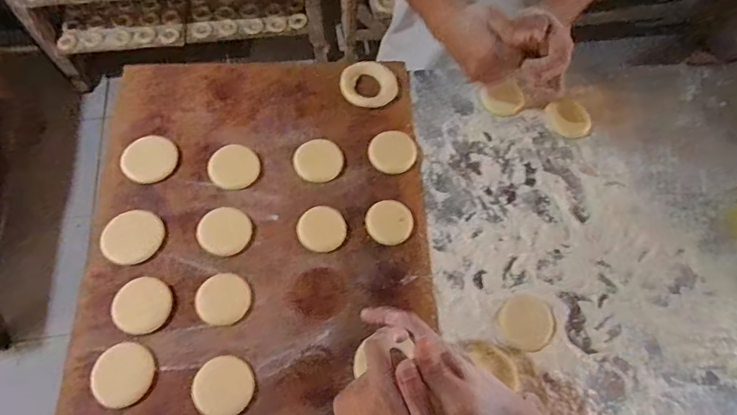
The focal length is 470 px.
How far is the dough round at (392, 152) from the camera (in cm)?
66.8
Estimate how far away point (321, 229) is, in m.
0.612
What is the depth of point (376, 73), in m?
0.698
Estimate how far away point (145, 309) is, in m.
0.562
